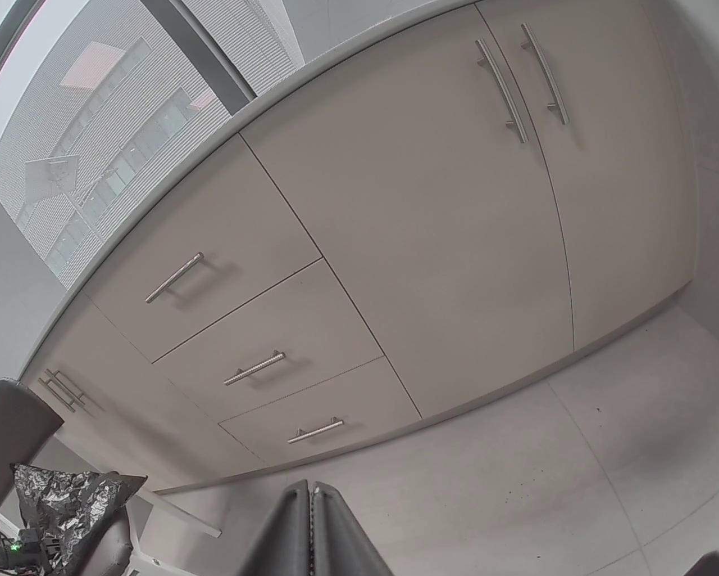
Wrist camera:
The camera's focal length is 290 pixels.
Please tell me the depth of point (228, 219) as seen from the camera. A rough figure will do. 16 in, roughly.
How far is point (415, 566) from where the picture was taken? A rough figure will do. I'd estimate 17 in.
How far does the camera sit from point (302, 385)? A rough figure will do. Maybe 22 in.
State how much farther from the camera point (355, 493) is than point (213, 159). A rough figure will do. Roughly 11 in farther from the camera.
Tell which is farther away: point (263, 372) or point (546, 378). That would be point (546, 378).
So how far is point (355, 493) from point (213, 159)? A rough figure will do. Approximately 31 in.
